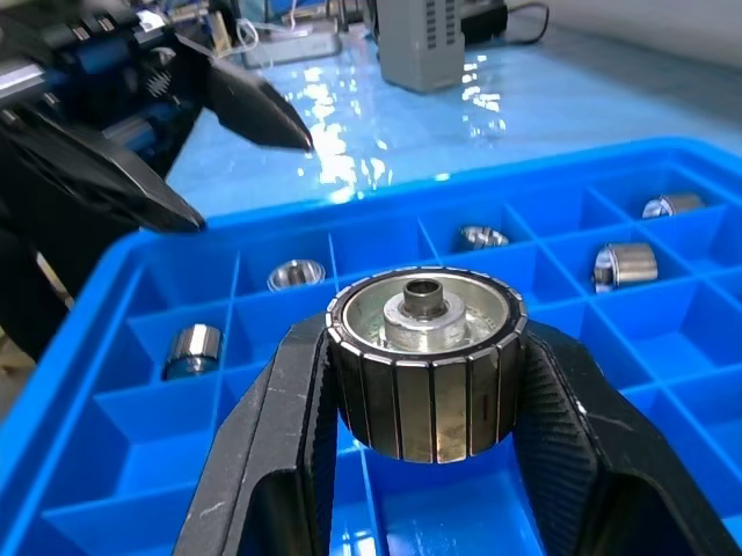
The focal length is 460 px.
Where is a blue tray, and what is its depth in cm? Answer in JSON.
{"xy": [104, 443], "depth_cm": 18.6}
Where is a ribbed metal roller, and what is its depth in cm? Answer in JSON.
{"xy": [426, 346], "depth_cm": 7.7}
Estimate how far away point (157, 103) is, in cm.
19.6
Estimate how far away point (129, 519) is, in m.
0.148
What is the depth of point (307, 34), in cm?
92.7
